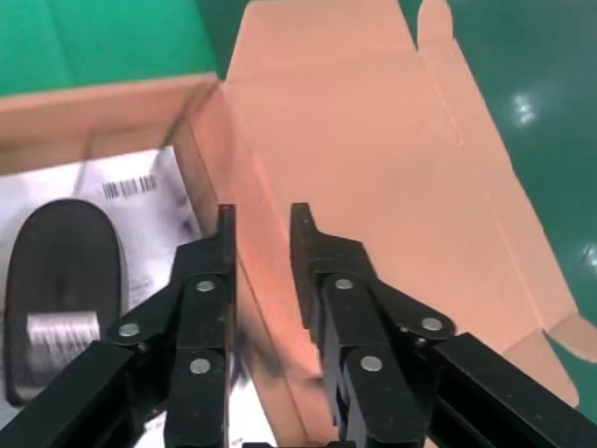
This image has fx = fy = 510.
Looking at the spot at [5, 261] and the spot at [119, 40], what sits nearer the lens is the spot at [5, 261].
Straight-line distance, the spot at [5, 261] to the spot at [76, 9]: 0.19 metres.
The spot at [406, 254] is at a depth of 0.34 metres.
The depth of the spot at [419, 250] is 0.35 metres.
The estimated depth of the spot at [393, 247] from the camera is 0.34 metres.
